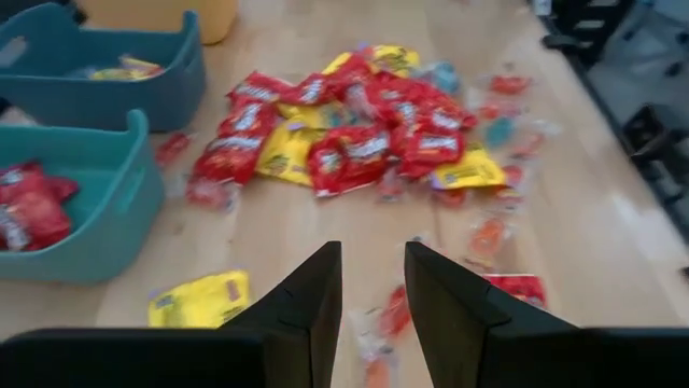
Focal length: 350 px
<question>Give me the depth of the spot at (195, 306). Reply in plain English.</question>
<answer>The spot at (195, 306) sits 27.0 centimetres from the camera.</answer>
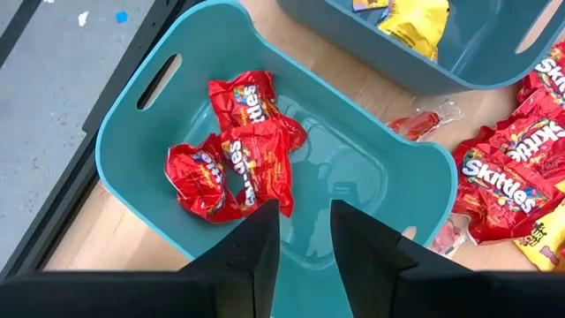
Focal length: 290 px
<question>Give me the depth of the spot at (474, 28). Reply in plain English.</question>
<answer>The spot at (474, 28) sits 24.2 centimetres from the camera.</answer>
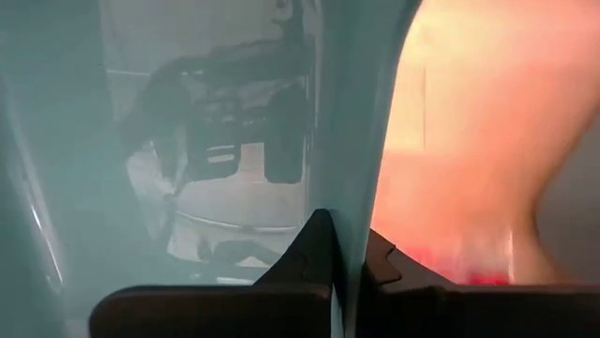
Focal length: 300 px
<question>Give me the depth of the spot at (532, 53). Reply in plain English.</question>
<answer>The spot at (532, 53) sits 16.8 centimetres from the camera.</answer>
